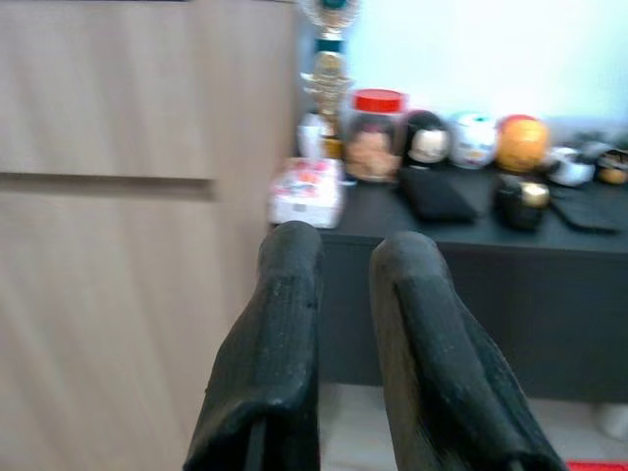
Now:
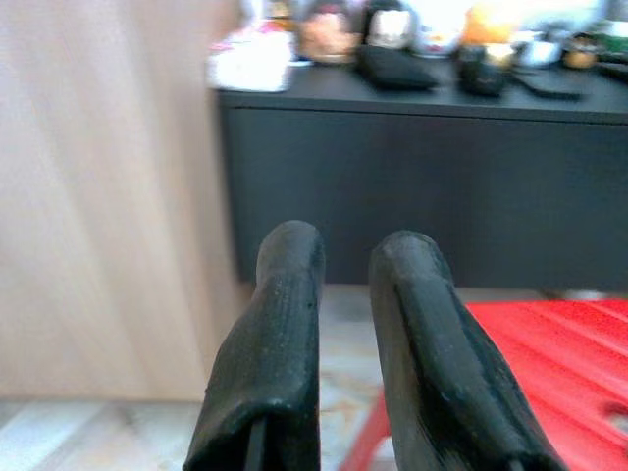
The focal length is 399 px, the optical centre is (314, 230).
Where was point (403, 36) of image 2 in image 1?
[442, 152]
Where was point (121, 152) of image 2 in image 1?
[195, 306]
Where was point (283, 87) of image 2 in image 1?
[332, 225]
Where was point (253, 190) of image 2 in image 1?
hidden
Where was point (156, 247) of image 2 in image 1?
hidden
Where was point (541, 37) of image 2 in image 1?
[574, 157]
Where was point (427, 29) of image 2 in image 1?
[465, 146]
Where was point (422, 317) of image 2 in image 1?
on the gripper
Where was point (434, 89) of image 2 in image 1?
[471, 221]
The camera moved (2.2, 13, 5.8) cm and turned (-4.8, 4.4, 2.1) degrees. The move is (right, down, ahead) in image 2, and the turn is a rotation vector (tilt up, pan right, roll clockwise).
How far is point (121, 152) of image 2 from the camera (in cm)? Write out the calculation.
In image 1: (195, 306)
Lens distortion: small
Corrected for the turn = (195, 306) rotated by (4.8, -4.4, -2.1) degrees = (165, 278)
Disparity in y = 278 - 152 = 126 px
Pixels from centre = 278 - 230 = 48 px
Depth = (focal length · move down - pixels from centre · move ahead) / disparity = (399 · 13 - 48 · 5.8) / 126 = (5187 - 278.4) / 126 = 4908.6 / 126 = 39.0 cm
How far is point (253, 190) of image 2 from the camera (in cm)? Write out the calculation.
In image 1: hidden, so can't triangulate
Depth ≈ 60.5 cm
